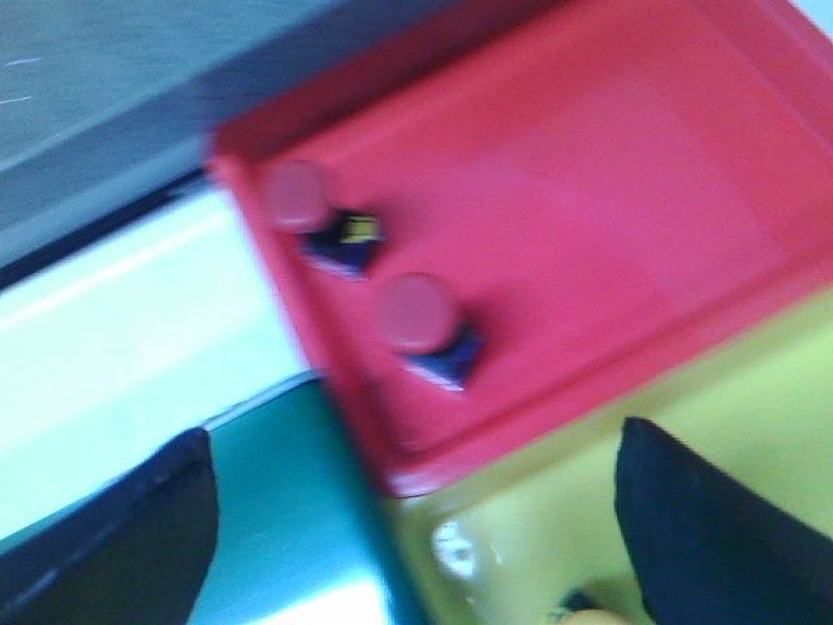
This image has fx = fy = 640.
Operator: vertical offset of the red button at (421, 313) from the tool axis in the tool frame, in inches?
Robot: Down by 1.3 in
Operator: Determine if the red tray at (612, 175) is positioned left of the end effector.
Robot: Nope
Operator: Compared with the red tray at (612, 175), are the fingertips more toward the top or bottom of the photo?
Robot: Bottom
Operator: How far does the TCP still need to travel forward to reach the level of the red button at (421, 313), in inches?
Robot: Approx. 6.3 in
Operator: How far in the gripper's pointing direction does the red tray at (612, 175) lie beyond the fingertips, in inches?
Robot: Approx. 10.7 in
